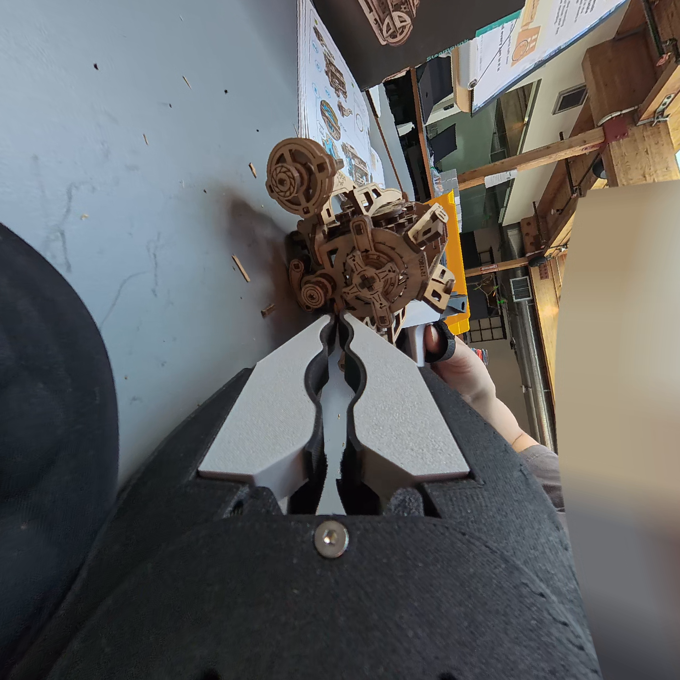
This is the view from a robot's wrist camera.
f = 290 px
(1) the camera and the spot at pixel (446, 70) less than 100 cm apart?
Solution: no
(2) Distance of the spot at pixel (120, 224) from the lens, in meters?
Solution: Depth: 0.082 m.
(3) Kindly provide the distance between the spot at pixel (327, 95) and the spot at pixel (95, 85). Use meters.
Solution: About 0.215 m, straight-line.
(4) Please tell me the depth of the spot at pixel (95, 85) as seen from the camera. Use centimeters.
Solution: 8.0 cm or so.
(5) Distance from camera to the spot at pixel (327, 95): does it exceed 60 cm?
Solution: no
